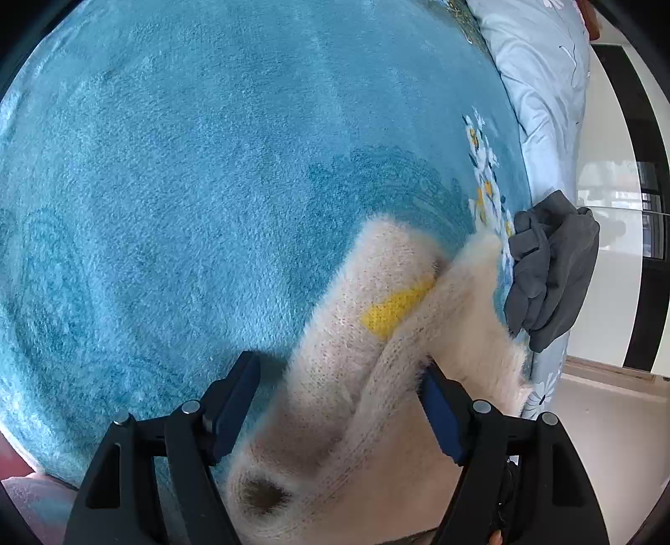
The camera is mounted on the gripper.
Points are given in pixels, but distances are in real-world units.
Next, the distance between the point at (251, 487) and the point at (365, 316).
10.6 cm

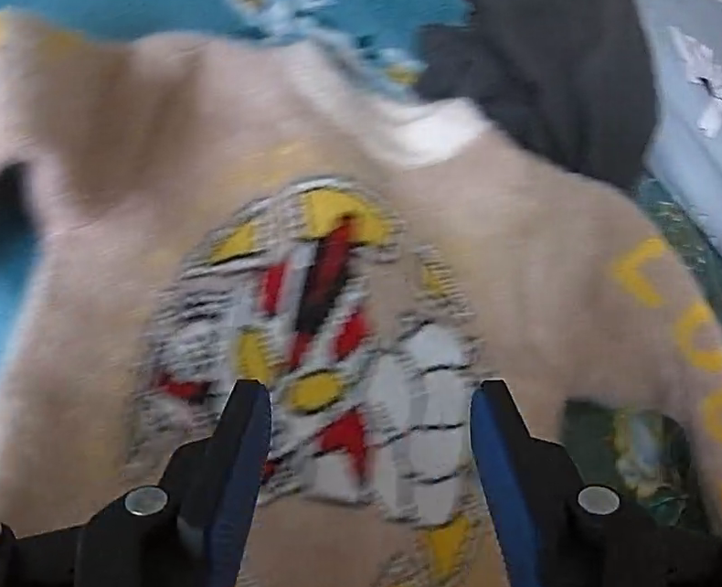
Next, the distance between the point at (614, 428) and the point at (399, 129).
26.0 cm

